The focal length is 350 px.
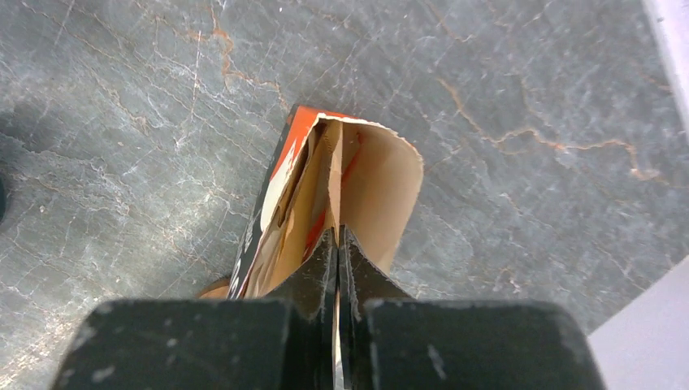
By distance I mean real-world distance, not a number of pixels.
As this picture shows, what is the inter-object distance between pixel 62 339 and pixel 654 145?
1.851 feet

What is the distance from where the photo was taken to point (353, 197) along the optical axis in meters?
0.200

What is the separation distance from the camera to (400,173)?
16.7 centimetres

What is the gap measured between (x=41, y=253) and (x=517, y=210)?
1.317 ft

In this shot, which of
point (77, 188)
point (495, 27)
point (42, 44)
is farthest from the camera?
point (495, 27)

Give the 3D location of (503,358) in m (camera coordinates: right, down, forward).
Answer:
(0.014, 0.014, 0.031)

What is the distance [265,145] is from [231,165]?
30 mm

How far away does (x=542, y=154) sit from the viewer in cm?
32.2

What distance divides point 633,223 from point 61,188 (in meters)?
0.525

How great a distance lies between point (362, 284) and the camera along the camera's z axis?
8.7cm

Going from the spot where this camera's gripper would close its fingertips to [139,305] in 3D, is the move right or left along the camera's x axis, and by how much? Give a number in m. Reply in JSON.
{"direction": "left", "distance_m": 0.018}

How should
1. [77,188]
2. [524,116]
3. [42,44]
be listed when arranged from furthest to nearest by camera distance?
[524,116]
[77,188]
[42,44]

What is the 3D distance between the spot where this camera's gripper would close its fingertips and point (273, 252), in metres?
0.037

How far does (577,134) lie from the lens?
323 millimetres

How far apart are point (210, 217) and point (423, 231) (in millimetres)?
185

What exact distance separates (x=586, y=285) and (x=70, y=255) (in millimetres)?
491

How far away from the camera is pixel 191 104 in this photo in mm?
252

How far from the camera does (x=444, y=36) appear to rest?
27.3 cm

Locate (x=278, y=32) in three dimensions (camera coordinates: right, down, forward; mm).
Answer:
(-46, -116, 250)

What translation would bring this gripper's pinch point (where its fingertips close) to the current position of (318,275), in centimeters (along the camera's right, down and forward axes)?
(-0.5, 0.4, -5.5)

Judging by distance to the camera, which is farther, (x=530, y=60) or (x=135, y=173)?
(x=530, y=60)

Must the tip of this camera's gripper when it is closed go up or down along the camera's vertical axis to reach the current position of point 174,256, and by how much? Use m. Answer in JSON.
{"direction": "down", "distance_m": 0.032}

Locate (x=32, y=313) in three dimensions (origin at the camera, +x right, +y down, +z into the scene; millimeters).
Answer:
(-242, 91, 272)

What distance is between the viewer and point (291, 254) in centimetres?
16.4

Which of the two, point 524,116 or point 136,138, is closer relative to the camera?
point 136,138

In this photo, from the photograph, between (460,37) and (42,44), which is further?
(460,37)

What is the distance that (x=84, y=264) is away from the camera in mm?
269
